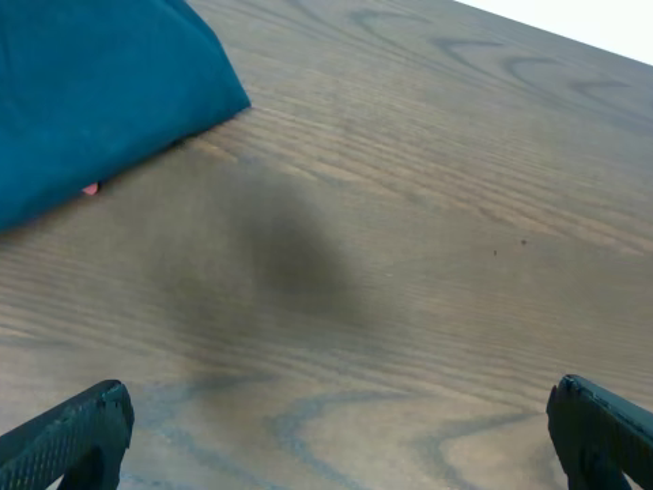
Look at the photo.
> How far sideways, vertically and forward or back is the navy cloth near (59, 86) from the tool tip? (Unit: centimetres)
19.4 left, then 3.9 up, then 24.6 forward
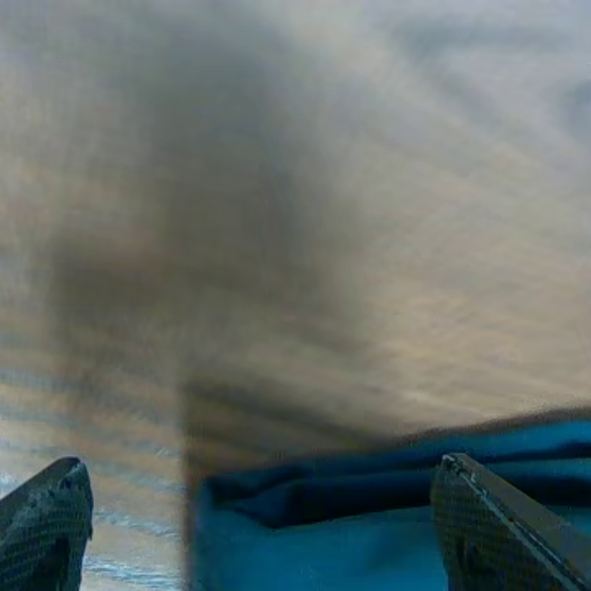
> How far sideways, vertically and forward or back is the navy cloth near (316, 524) from the tool tip? (Unit: centimetres)
1.9 right, then 7.8 down, then 5.8 forward
